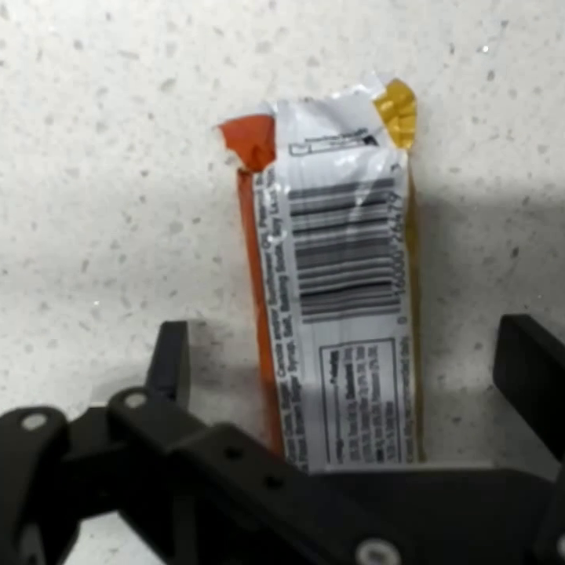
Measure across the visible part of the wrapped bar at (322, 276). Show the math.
Physical size ≈ 3.7 cm
Edge pixels: (251, 281), (412, 272)
Apparent size = √((412 - 251)² + (281 - 272)²) = 161 px
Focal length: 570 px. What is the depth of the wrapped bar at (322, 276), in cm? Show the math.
Depth = focal length · physical size / apparent size = 570 · 3.7 / 161 = 13.1 cm
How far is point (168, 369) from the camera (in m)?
0.13
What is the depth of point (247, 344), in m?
0.17
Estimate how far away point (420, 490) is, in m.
0.09
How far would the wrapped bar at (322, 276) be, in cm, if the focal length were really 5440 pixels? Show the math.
Depth = focal length · physical size / apparent size = 5440 · 3.7 / 161 = 125.0 cm
